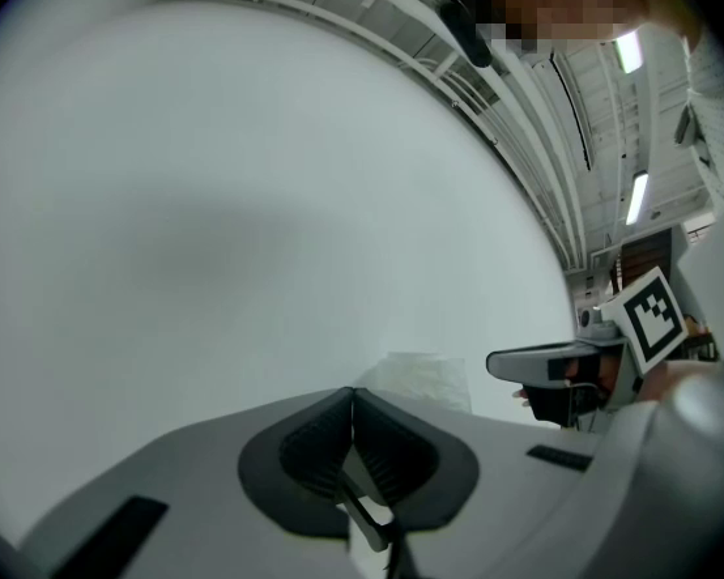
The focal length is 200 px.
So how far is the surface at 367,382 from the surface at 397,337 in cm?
6.2
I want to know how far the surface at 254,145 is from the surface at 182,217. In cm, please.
11.6
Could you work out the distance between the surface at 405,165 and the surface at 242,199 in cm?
28.5
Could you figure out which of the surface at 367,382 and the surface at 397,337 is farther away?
surface at 397,337
